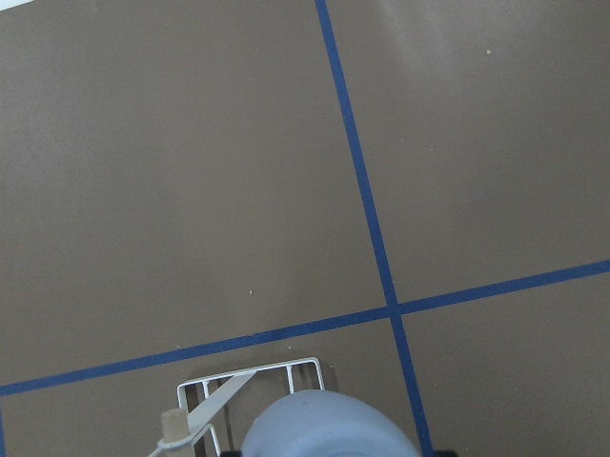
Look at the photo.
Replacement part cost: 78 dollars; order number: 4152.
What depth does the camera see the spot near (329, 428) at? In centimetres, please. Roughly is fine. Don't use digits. Seventeen centimetres
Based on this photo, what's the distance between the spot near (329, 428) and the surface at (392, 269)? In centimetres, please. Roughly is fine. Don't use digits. Twenty-five centimetres
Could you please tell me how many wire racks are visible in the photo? There is one wire rack visible.
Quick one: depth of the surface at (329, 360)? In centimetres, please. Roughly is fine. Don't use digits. Forty centimetres
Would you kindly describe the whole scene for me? The photo looks at a brown surface divided by dark blue lines. Near the bottom there is a light-coloured wire rack, with a pale, flat bar crossing it and a small beige cylindrical piece beside it. A smooth, rounded, pale grey object is partly visible at the bottom edge.
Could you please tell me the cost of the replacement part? 78 dollars
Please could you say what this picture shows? It shows a brown surface with blue lines, a light wire rack and a rounded pale grey object at the bottom edge.
